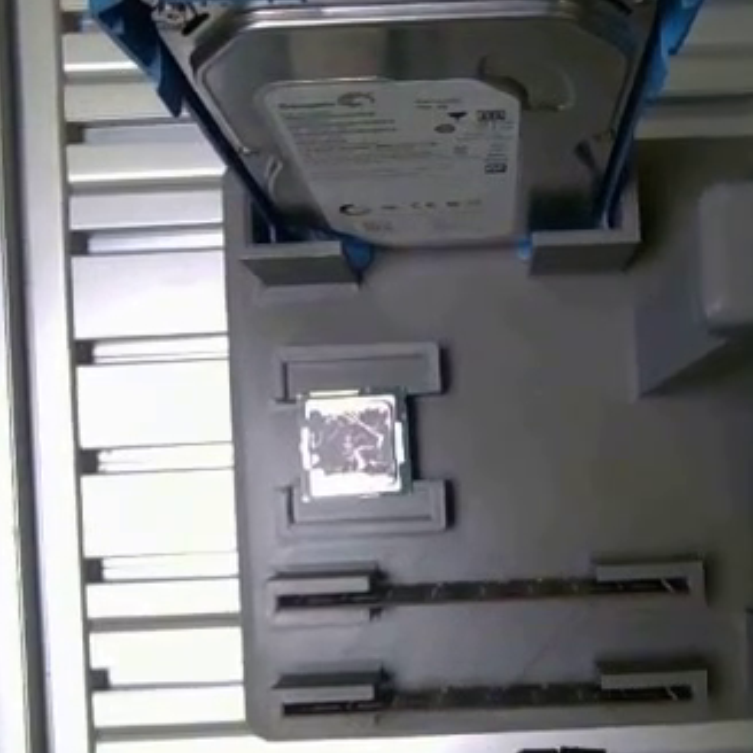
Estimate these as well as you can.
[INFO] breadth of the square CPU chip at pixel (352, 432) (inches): 1.4
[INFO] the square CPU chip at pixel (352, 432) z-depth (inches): 12.1
